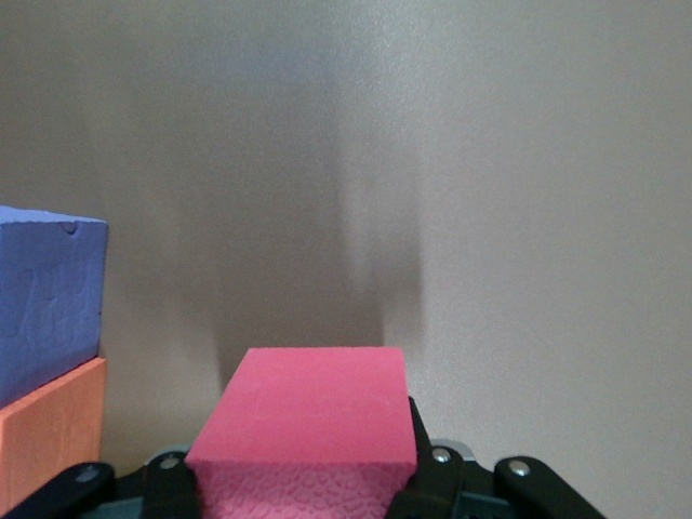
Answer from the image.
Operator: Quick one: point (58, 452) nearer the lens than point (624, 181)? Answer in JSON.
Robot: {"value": true}
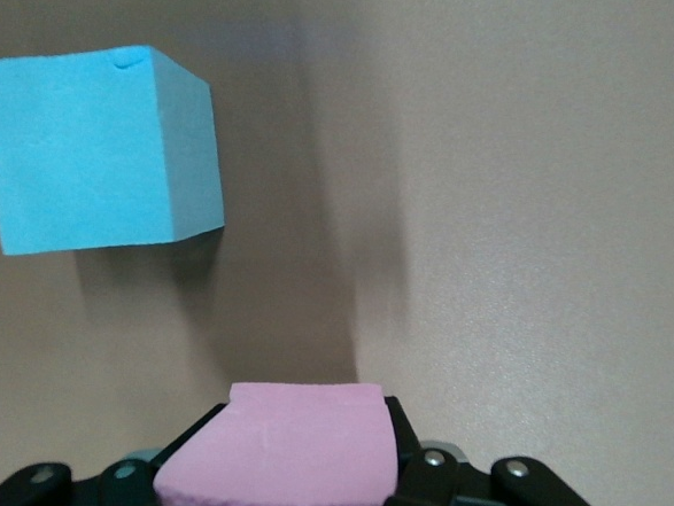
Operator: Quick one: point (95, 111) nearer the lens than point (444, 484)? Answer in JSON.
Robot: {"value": false}
